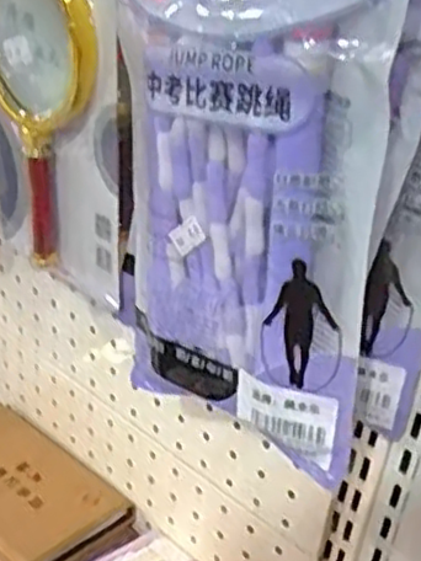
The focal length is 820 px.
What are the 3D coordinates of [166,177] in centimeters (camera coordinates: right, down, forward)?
(-2.0, -4.5, 37.3)

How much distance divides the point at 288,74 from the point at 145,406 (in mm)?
339

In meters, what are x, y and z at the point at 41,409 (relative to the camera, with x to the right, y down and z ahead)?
(-0.149, 0.113, 0.706)

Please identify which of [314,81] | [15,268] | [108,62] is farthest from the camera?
[15,268]

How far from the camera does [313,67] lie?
0.318 m

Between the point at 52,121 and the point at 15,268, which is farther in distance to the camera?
the point at 15,268

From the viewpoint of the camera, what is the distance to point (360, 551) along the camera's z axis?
0.491m

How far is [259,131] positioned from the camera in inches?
13.03

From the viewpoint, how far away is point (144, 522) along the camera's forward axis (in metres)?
0.646

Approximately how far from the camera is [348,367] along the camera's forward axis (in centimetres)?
34.9

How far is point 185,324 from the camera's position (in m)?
0.395

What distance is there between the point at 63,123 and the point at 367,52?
19.5cm

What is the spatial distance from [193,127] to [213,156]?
1.5 centimetres

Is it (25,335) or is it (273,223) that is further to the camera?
(25,335)

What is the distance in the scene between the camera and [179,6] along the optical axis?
1.145 ft

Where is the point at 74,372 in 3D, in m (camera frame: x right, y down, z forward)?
(-0.110, 0.074, 0.652)

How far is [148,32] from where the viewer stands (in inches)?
14.25

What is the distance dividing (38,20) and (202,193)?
0.452 feet

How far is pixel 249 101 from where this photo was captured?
12.94 inches

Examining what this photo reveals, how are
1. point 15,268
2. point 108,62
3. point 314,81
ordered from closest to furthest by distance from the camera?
point 314,81
point 108,62
point 15,268

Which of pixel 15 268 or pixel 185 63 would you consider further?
pixel 15 268

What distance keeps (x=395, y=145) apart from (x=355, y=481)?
21.5cm

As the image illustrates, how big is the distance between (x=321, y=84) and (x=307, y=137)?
0.066 ft
